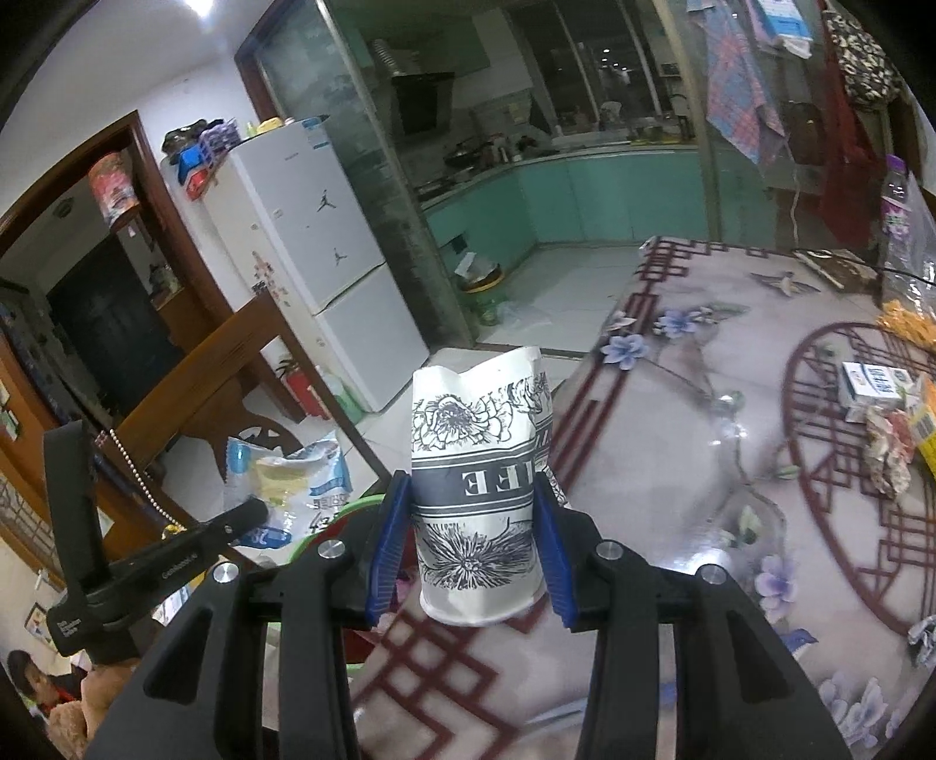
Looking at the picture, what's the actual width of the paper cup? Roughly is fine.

36 millimetres

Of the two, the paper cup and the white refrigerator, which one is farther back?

the white refrigerator

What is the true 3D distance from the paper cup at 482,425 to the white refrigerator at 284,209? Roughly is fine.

1505 millimetres

